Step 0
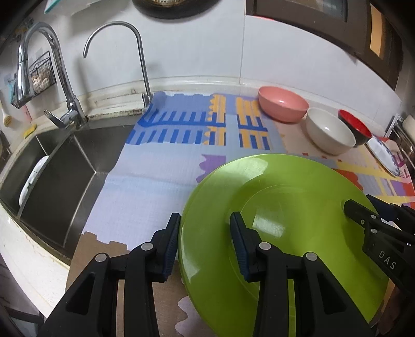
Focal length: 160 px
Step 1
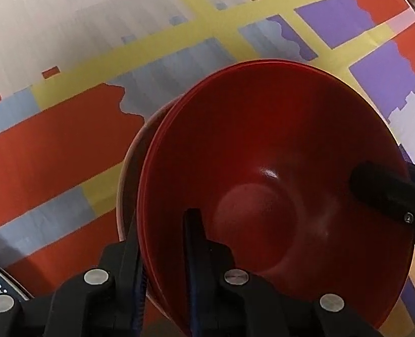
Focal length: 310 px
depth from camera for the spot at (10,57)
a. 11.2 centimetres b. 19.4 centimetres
b
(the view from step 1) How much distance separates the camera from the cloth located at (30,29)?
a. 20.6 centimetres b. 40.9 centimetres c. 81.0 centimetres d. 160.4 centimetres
a
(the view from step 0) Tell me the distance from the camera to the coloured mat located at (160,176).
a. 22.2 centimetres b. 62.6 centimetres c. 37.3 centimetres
a
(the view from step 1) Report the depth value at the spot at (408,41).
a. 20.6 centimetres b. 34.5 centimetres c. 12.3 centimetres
b
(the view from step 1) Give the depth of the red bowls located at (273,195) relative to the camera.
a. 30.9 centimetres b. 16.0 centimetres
b
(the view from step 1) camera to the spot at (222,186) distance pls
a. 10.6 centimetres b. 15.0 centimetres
b
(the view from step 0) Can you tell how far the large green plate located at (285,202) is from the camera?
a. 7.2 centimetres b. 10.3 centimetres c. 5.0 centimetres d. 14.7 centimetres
d
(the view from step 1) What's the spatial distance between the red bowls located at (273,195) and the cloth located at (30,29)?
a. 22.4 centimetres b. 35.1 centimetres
a
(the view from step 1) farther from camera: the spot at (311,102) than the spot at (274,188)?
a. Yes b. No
b
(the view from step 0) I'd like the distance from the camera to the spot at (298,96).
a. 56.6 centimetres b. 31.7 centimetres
b
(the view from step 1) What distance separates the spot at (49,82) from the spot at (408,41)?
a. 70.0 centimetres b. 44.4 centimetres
b
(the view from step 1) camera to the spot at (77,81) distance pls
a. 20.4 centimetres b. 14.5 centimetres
a
